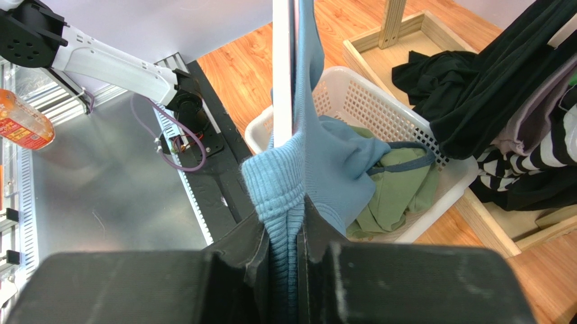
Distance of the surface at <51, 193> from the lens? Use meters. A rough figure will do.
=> It's about 0.69 meters away.
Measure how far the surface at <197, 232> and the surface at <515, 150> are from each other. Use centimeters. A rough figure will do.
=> That's roughly 54 centimeters.
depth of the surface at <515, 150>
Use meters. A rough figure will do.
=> About 0.35 meters.
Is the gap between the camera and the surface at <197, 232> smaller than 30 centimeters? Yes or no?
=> No.
